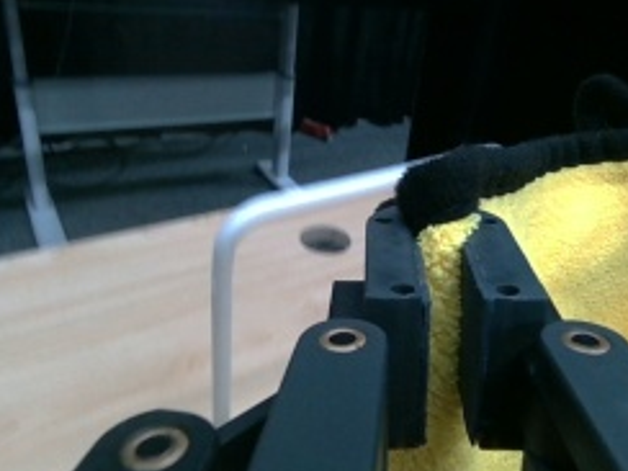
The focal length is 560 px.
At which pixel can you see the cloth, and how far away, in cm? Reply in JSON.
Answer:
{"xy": [590, 248], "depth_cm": 15.2}

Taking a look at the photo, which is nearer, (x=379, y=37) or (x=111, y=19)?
(x=111, y=19)

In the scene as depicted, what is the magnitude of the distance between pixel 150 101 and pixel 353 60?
101.6 centimetres

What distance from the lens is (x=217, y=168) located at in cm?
203.5

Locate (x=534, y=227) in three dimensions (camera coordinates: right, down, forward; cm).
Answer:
(5.4, -0.2, 13.3)

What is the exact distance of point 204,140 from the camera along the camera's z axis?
222.0 cm

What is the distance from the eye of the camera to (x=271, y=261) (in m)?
0.50

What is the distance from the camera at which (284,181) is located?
6.314ft

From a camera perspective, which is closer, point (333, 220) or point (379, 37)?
point (333, 220)

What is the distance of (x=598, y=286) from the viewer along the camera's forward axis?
0.502 ft

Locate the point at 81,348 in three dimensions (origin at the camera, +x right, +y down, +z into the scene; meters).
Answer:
(-0.155, 0.076, 0.396)

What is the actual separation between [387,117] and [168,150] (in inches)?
41.46

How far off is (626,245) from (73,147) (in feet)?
6.93

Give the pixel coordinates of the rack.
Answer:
[238, 217]

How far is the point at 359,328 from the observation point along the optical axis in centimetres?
7.4

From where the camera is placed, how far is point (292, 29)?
5.616 feet

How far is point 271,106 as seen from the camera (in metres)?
1.88

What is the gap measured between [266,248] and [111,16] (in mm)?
1572

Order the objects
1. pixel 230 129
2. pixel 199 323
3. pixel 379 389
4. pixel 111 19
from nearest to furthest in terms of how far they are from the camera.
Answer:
pixel 379 389
pixel 199 323
pixel 111 19
pixel 230 129
